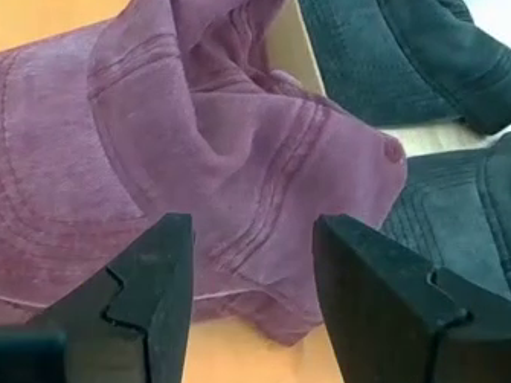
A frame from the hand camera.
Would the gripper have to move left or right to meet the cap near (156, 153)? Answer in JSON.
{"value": "left"}
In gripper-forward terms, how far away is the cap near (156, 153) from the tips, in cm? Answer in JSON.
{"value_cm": 7}
